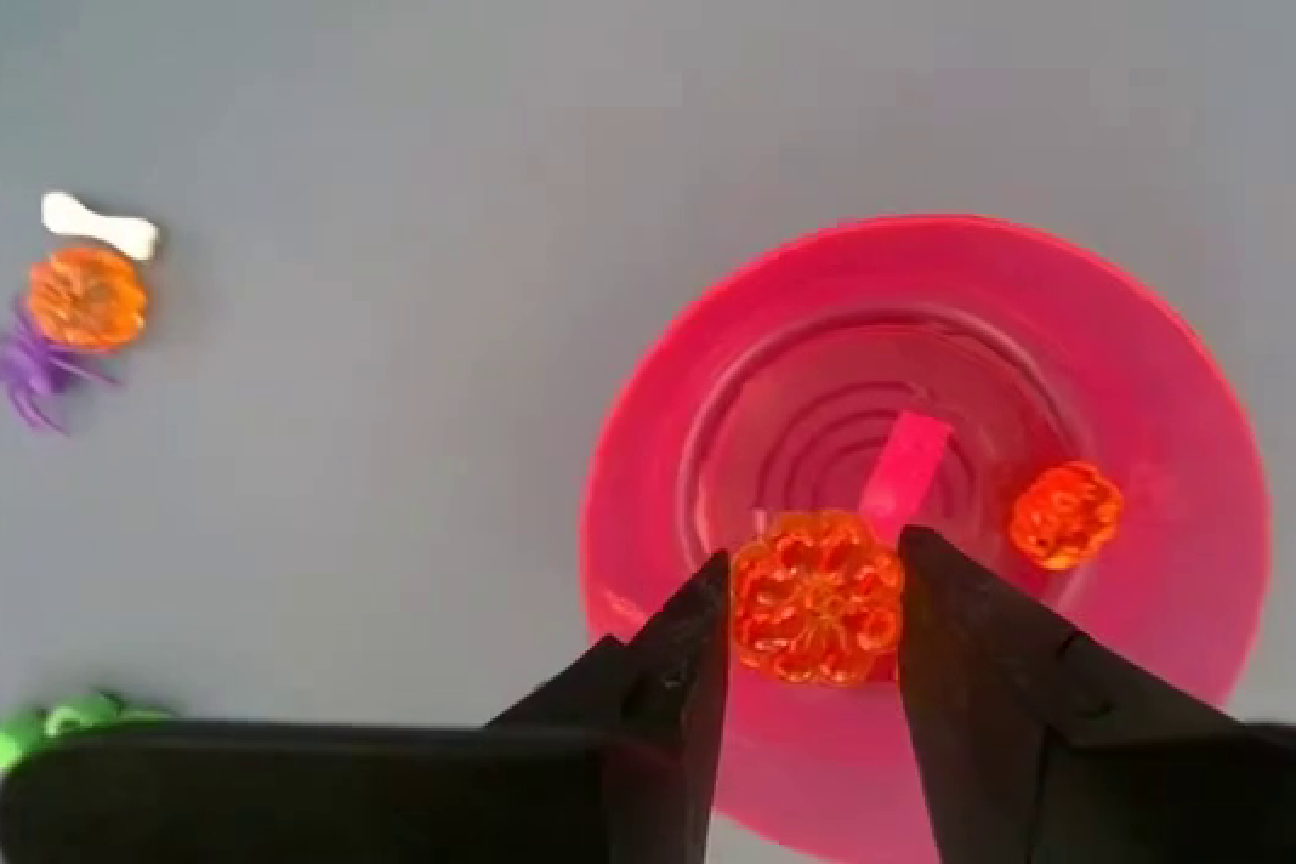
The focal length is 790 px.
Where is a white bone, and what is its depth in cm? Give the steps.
Position in the image: (132, 234)
Opposite edges: (42, 207), (155, 245)
Size in pixels = √((155 − 42)² + (245 − 207)²) = 119 px
Real size ≈ 2.9 cm
Distance from the camera = focal length × real size / size in pixels = 790 × 2.9 / 119 = 19.3 cm
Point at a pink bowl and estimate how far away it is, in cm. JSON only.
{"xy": [952, 319], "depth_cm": 16.8}
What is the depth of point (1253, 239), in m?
0.17
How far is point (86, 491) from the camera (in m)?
0.20
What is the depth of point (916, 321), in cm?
17.0
